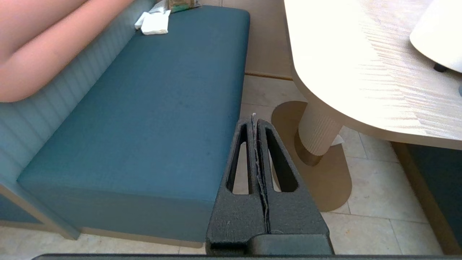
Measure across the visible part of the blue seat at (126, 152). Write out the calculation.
Actual size ≈ 83.0 cm
Opposite edges: (106, 229), (159, 35)
Size in pixels = √((159 - 106)² + (229 - 35)²) = 201 px
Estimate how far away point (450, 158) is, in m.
0.943
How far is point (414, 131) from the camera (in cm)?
35.3
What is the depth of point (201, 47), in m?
1.036
